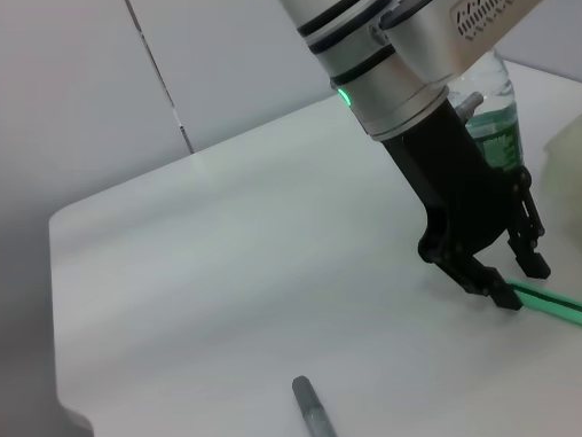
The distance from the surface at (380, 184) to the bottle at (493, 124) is 179 mm.
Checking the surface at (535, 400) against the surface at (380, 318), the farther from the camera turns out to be the surface at (380, 318).
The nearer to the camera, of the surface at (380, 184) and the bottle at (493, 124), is the bottle at (493, 124).
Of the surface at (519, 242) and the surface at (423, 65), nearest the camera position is the surface at (423, 65).
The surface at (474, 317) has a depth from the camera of 478 mm.
